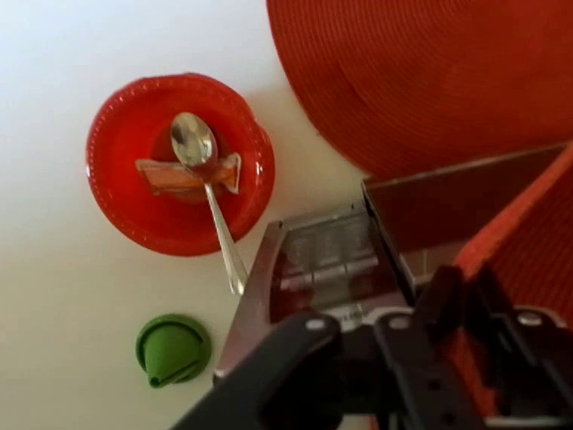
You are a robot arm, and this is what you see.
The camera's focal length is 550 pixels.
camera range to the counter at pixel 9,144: 51.9 cm.
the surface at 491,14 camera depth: 46.1 cm.
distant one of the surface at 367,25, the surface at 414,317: The surface at 367,25.
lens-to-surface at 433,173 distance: 44.8 cm.
